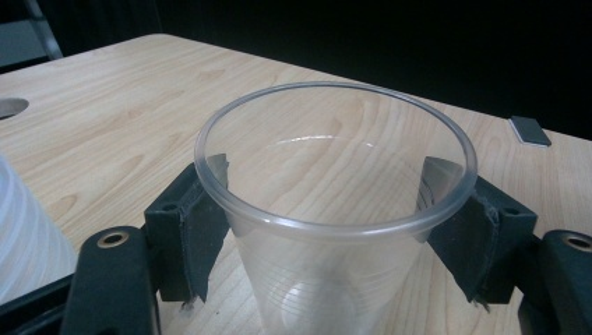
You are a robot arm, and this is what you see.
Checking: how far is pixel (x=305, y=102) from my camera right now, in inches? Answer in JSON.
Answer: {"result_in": 3.9}
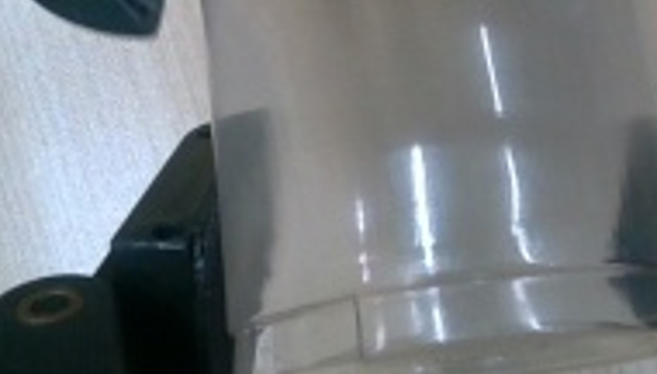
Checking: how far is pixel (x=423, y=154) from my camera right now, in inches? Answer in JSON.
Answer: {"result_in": 2.5}
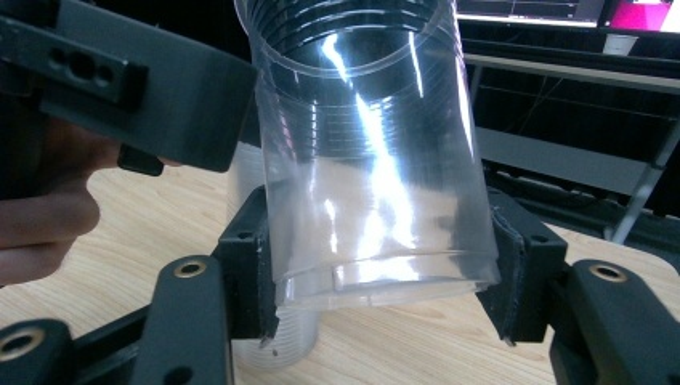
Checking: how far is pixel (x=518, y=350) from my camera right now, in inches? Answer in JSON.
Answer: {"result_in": 11.6}
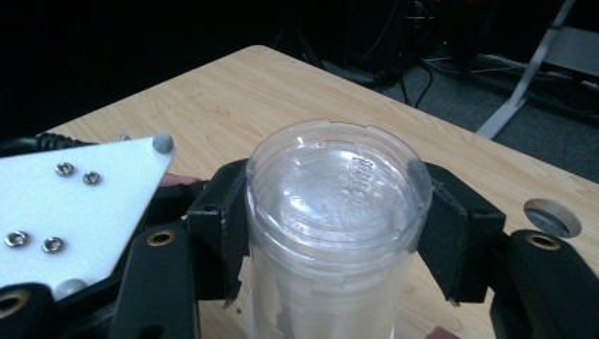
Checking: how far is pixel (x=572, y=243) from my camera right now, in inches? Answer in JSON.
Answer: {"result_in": 11.4}
